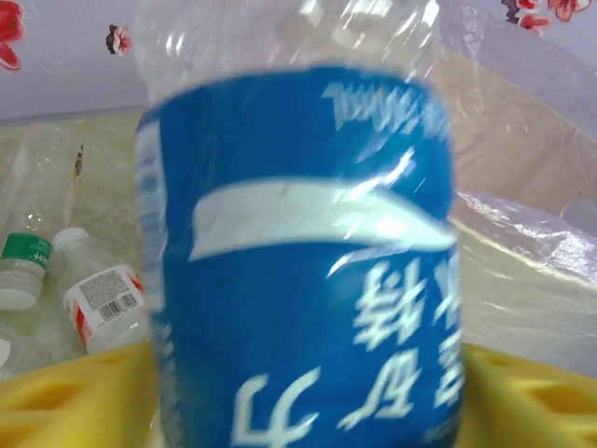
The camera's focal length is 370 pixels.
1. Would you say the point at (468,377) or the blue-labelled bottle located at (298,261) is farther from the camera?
The point at (468,377) is deeper.
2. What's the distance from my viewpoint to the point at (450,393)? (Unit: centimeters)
The depth is 7.0 centimetres.
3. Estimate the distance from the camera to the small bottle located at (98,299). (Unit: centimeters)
Somewhere near 30.5 centimetres.
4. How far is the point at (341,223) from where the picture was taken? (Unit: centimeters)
Maybe 6.1 centimetres.
